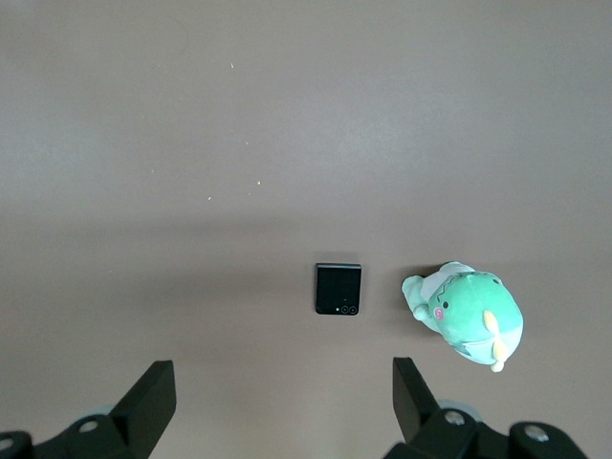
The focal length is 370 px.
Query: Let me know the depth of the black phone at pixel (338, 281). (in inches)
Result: 23.2 in
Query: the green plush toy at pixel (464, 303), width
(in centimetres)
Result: 9.7 cm
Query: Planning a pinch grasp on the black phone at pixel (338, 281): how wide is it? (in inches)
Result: 2.8 in
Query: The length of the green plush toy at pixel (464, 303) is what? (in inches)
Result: 5.7 in
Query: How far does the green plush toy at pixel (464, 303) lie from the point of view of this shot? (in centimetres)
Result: 43.2 cm
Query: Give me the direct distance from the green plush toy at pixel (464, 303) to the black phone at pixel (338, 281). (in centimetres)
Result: 20.7 cm
